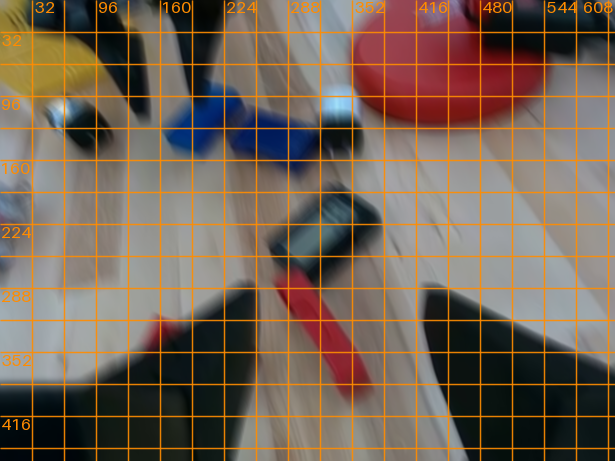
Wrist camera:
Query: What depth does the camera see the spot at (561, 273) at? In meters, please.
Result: 0.220
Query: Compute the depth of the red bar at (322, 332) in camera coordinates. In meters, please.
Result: 0.194
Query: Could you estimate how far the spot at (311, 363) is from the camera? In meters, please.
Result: 0.221
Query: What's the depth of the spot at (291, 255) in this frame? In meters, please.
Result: 0.247
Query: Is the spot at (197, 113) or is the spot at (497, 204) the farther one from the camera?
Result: spot at (197, 113)
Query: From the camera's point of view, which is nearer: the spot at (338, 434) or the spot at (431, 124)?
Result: spot at (338, 434)
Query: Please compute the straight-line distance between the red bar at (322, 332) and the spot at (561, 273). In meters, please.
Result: 0.132
